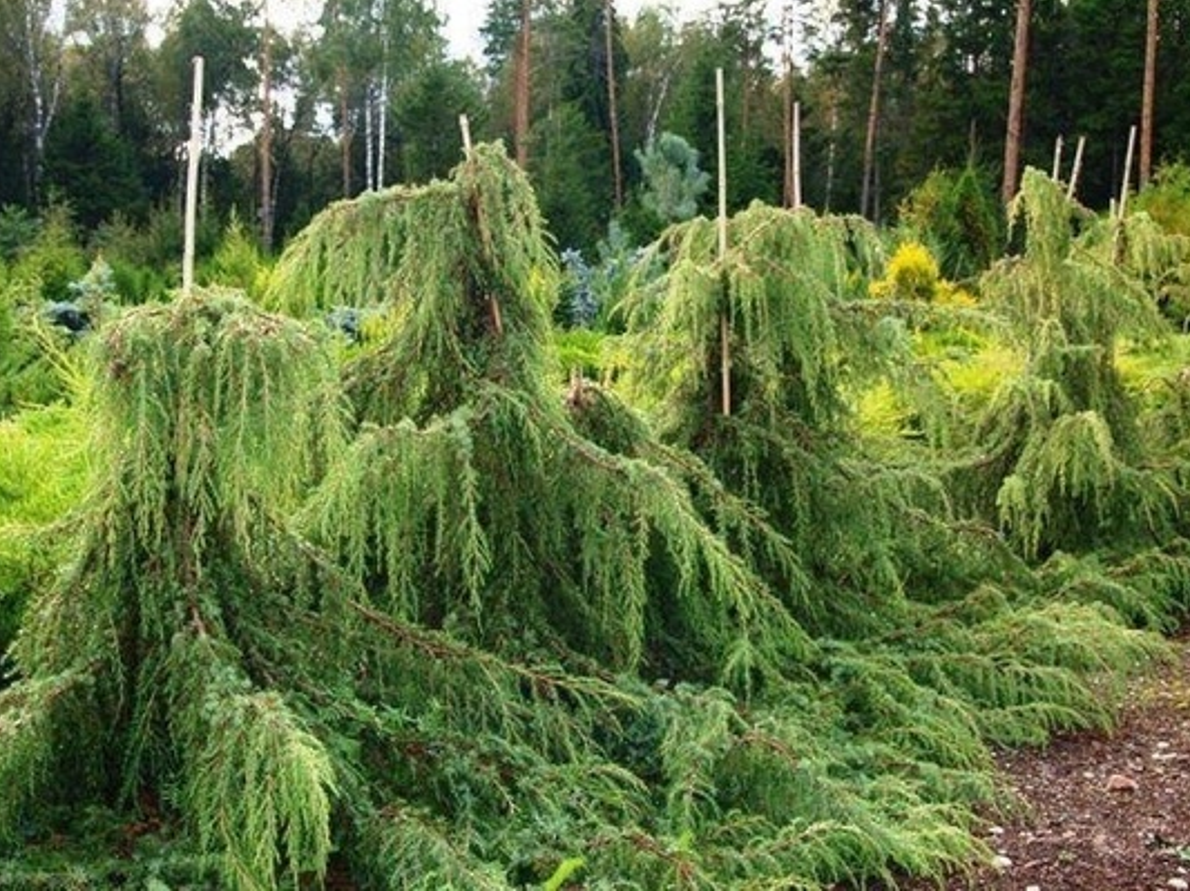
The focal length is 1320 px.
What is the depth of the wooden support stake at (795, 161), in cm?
500.0
